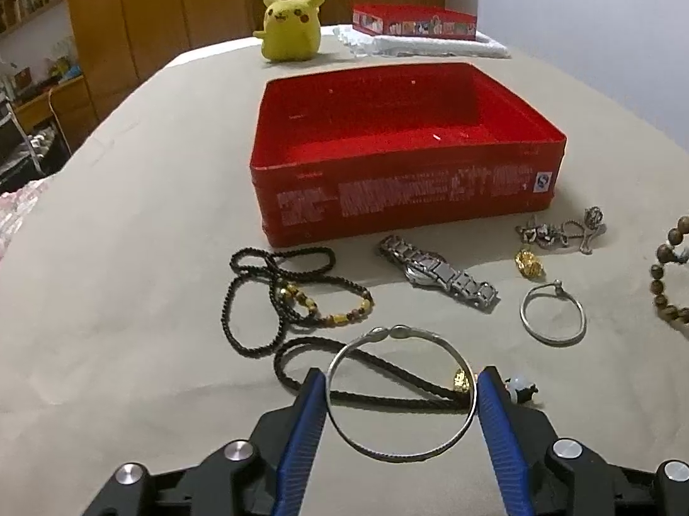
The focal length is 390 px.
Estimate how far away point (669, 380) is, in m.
0.196
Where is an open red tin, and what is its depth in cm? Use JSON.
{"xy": [409, 191], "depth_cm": 27.6}
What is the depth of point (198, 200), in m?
0.328
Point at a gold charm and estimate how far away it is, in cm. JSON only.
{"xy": [529, 265], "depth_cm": 25.9}
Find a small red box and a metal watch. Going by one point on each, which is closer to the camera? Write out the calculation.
Small red box: pixel (415, 21), depth: about 71.5 cm
Metal watch: pixel (437, 273), depth: about 25.3 cm
Depths: 25.3 < 71.5
Answer: metal watch
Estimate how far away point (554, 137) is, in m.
0.298
